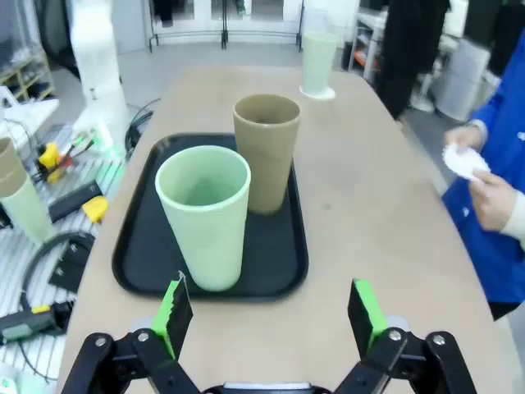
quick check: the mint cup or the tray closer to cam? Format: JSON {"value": "mint cup"}
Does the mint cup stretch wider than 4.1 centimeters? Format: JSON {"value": true}
